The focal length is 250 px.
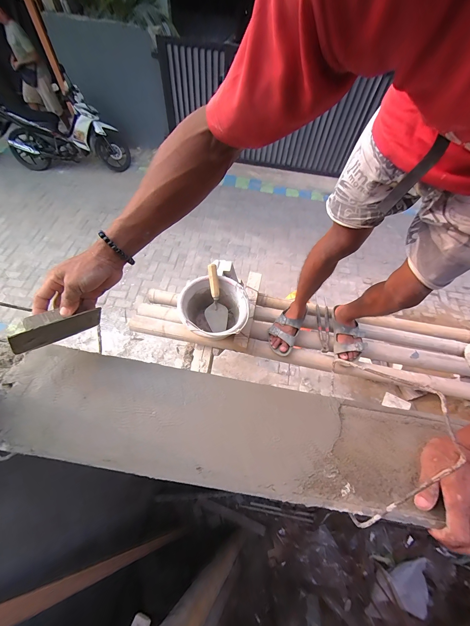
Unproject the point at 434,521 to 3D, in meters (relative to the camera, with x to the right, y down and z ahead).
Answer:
(0.262, 0.273, 0.327)

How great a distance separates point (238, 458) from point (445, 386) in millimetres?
971

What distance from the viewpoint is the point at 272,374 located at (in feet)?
7.875

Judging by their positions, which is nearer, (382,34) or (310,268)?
(382,34)

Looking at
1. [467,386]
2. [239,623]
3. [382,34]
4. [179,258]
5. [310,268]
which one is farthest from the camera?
[179,258]

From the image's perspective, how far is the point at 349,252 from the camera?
2.184 feet

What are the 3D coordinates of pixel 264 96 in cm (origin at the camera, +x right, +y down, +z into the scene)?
(2.9, -21.5, 24.9)

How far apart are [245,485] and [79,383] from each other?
286mm

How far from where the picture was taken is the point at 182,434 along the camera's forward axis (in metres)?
0.362

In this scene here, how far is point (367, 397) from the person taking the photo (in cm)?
222.5

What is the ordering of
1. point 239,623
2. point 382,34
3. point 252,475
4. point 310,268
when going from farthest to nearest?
point 239,623 > point 310,268 > point 252,475 > point 382,34

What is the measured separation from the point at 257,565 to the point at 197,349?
4.506 ft

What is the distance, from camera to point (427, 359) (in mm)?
981

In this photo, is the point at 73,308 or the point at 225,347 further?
the point at 225,347

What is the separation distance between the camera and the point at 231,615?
1.272 m

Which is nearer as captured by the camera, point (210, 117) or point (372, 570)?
point (210, 117)

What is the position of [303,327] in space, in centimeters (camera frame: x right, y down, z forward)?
(27.9, 6.0, 102.2)

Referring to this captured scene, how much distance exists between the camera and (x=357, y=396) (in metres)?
2.256

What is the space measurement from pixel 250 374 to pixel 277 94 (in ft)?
7.732

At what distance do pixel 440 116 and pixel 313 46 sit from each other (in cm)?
12.3

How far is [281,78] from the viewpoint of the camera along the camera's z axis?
0.750ft

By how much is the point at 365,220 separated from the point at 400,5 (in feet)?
1.482

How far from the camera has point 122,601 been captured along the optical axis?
131.5 centimetres
